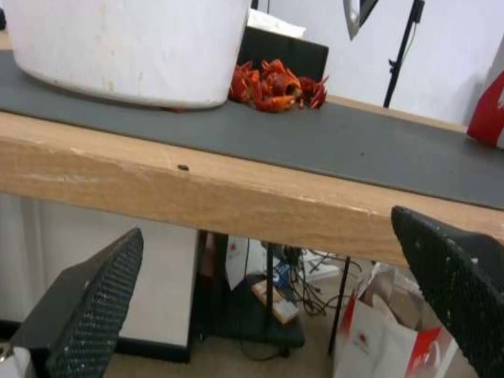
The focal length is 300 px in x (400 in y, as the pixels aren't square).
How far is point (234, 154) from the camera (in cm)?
17.1
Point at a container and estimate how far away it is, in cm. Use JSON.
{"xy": [149, 40], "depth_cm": 19.9}
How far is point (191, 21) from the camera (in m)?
0.207
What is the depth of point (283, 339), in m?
1.130
